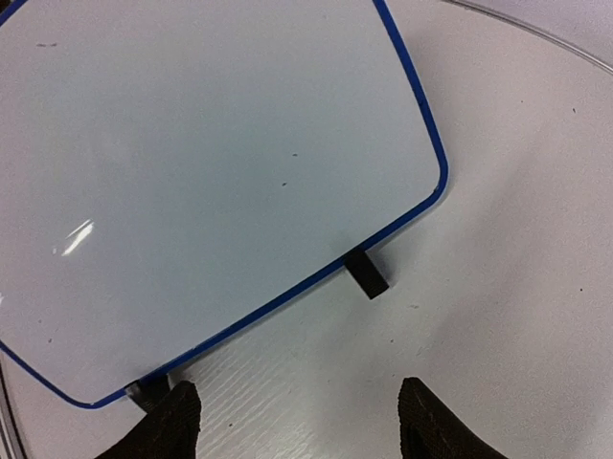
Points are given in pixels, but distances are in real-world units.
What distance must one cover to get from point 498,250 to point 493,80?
16.8 centimetres

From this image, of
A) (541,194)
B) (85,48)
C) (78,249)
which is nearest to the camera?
(85,48)

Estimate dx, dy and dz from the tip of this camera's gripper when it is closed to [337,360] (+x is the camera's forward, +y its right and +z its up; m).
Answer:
(0.090, 0.020, -0.026)

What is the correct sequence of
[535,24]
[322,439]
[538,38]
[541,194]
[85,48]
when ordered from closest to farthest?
[85,48]
[322,439]
[541,194]
[538,38]
[535,24]

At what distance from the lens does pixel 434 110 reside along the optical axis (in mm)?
245

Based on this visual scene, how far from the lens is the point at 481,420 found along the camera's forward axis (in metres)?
0.144

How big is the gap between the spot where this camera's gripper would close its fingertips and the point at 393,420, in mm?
100

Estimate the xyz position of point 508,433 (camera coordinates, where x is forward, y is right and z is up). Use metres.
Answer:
(0.135, 0.117, -0.115)

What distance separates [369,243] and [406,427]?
0.434 ft

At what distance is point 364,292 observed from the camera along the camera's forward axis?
19.3 cm

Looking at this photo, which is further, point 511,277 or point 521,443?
point 511,277

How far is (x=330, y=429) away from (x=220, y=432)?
0.235 feet

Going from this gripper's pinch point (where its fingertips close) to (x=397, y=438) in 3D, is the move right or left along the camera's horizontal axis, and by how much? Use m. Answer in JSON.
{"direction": "right", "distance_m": 0.052}

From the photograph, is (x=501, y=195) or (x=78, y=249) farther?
(x=501, y=195)

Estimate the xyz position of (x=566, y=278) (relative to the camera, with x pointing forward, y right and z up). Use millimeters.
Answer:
(161, 170, -31)

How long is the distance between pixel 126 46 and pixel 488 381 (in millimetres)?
252

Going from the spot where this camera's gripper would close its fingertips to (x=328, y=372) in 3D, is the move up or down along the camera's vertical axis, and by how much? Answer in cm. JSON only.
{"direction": "down", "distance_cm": 3.3}

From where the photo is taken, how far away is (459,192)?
0.208 metres

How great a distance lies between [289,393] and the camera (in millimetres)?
182

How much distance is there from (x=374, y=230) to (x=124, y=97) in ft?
0.525

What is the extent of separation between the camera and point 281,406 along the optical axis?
18.0 centimetres

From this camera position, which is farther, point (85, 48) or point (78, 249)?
point (78, 249)

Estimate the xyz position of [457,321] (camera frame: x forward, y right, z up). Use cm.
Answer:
(17.4, 9.3, -5.4)

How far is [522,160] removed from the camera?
20.4 centimetres

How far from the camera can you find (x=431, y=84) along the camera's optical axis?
258mm

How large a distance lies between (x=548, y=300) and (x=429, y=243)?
88 mm

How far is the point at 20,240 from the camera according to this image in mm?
129
